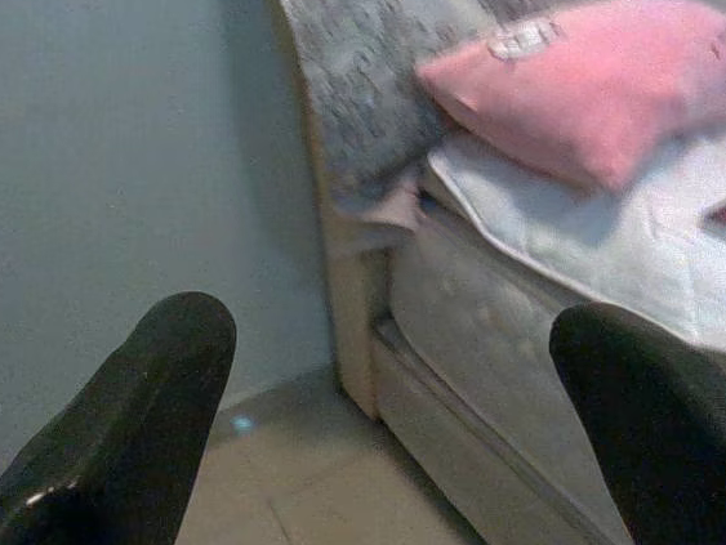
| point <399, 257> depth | 74.2 cm |
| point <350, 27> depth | 61.6 cm |
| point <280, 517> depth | 89.4 cm |
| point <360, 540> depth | 84.7 cm |
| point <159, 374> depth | 7.2 cm |
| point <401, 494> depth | 90.6 cm |
